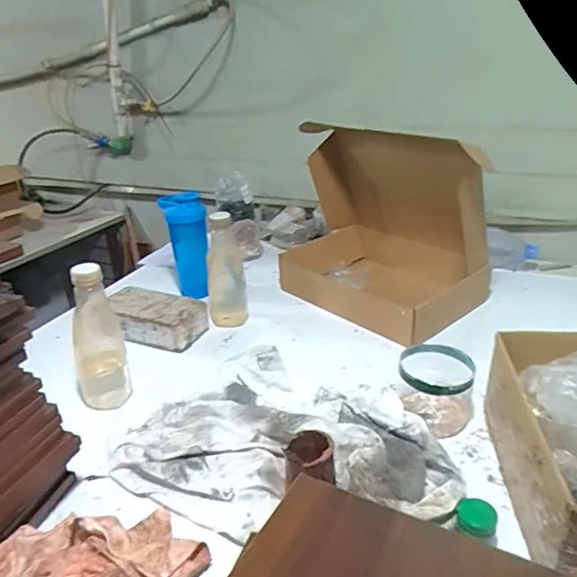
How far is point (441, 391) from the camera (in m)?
0.692
